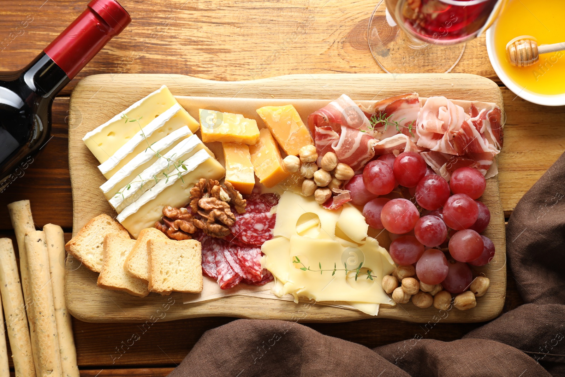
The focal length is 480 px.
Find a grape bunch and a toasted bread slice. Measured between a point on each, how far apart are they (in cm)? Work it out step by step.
Grape bunch: at (426, 217), depth ≈ 41.2 cm
Toasted bread slice: at (117, 268), depth ≈ 42.0 cm
Difference in the image plane ≈ 27.2 cm
Depth difference = 42.0 − 41.2 = 0.8 cm
Distance = √(difference in the image plane² + depth difference²) = √(27.2² + 0.8²) = 27.2 cm
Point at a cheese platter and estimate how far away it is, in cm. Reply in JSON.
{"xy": [289, 193], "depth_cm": 44.1}
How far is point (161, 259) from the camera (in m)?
0.415
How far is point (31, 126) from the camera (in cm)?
39.9
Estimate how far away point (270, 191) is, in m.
0.448
